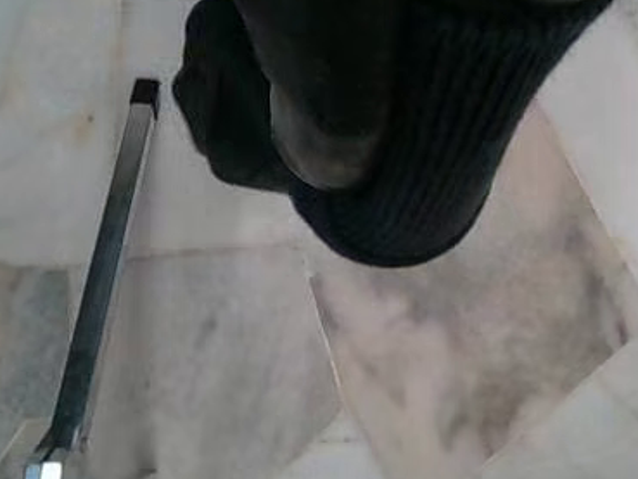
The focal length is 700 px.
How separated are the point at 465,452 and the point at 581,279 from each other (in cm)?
22.9

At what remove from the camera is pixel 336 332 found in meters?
0.775

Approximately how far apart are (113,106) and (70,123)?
0.046 metres

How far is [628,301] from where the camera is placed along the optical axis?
2.431ft

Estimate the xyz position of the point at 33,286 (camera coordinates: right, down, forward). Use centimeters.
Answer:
(-28.8, 4.7, 73.8)

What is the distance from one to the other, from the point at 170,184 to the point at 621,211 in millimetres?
478

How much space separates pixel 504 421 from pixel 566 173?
278 mm

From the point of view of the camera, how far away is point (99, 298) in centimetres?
67.5

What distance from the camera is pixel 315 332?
776mm

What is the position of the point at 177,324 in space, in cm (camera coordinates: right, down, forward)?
(-15.2, 9.1, 77.9)

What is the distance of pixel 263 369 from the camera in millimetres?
780

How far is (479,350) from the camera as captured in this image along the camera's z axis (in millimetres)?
763

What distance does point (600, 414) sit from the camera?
0.760 meters

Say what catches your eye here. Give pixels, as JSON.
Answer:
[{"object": "dark ribbed cloth", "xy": [433, 121]}]

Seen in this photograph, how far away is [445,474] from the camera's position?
0.781m
